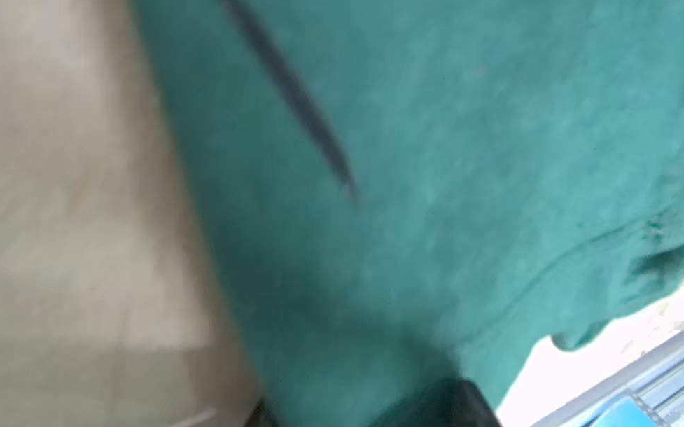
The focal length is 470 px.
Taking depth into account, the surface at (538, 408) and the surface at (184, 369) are 13.7 centimeters apart.
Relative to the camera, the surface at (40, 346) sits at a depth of 6.6 centimeters.
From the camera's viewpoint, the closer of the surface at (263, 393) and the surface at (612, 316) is the surface at (263, 393).
